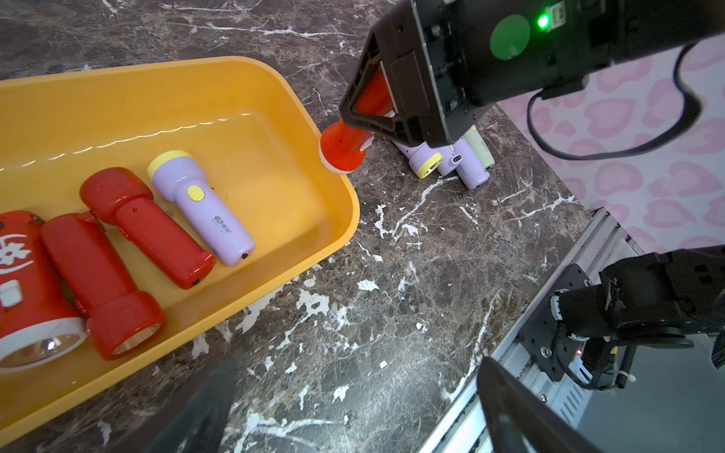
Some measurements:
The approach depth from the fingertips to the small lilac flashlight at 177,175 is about 0.178 meters.
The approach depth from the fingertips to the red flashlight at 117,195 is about 0.148 meters.
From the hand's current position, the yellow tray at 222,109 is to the left.
